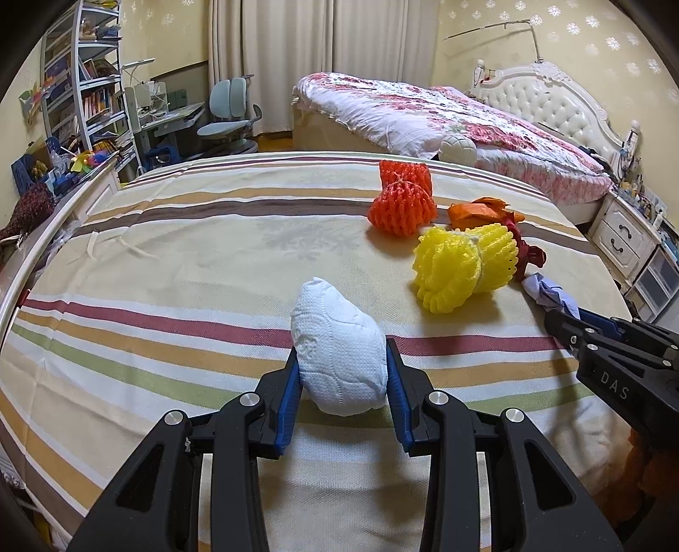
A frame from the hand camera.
The camera sees the surface at <151, 323> at a depth of 5.5 inches.
The camera sees the surface at <541, 406> at a depth of 4.3 inches.
The camera sees the surface at <203, 421> at a depth of 2.7 inches.
The camera sees the surface at <455, 236> at a depth of 5.4 inches.
The camera sees the surface at <352, 193> at a depth of 10.2 inches.
The camera sees the surface at <393, 443> at a depth of 4.1 inches.
The depth of the surface at <167, 249> is 7.6 inches.
The actual distance between the surface at <541, 406> and the surface at <167, 249> is close to 12.1 inches.
